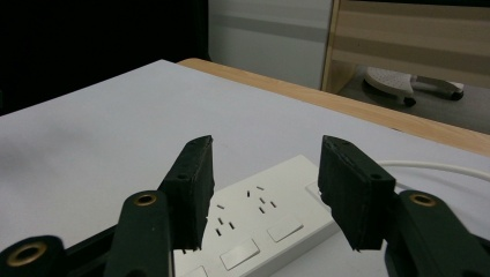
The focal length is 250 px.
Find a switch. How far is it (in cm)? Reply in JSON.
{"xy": [244, 251], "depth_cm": 19.7}
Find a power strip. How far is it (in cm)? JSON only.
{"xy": [271, 222], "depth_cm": 21.8}
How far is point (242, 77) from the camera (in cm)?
56.1
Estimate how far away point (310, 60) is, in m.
1.443
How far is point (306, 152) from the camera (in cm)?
32.7
